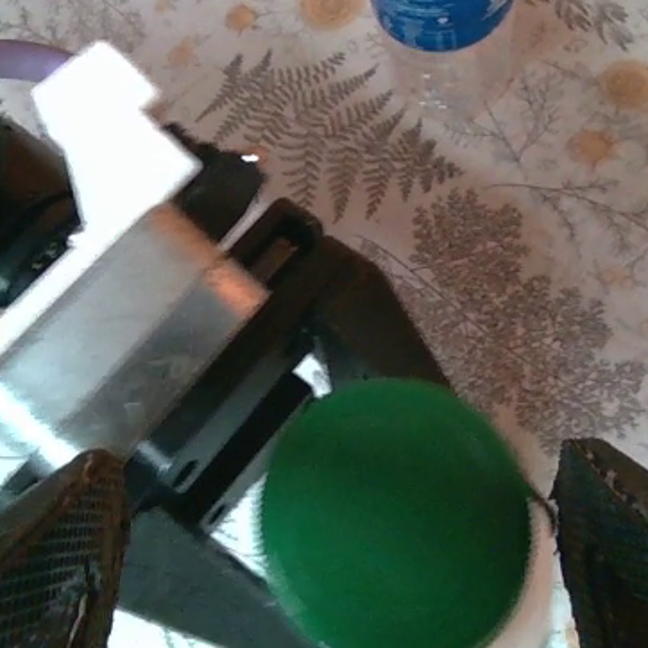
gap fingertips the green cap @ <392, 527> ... 0.9 cm
